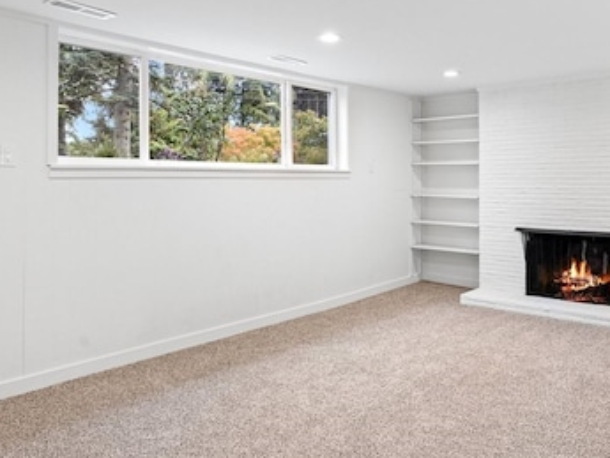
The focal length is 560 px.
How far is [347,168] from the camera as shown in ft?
19.5

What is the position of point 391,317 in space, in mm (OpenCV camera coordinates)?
(851, 835, 5343)

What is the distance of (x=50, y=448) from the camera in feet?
10.1

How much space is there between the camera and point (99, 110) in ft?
14.0

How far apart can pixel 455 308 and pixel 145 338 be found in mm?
2930

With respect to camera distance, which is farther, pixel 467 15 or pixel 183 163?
pixel 183 163

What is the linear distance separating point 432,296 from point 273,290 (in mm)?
1913

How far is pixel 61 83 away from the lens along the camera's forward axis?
4055 millimetres

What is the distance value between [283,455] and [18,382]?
6.39ft

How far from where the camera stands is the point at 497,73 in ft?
16.8

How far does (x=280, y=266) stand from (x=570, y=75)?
3.40 meters

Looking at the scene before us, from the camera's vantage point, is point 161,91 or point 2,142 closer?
point 2,142

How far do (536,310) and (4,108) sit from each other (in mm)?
4611

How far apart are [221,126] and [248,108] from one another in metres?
0.34

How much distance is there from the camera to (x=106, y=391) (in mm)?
3821

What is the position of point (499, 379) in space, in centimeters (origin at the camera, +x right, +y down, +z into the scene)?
(129, 99, 362)

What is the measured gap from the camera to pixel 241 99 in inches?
202

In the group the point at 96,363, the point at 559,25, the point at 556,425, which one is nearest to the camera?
the point at 556,425

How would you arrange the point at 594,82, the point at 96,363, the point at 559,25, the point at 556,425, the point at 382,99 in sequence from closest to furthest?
the point at 556,425, the point at 559,25, the point at 96,363, the point at 594,82, the point at 382,99

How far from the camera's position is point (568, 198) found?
5.37 metres

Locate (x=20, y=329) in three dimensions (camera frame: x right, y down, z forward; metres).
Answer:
(-1.75, 0.61, 3.82)

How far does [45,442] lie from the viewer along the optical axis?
313cm

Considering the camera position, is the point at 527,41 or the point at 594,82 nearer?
the point at 527,41
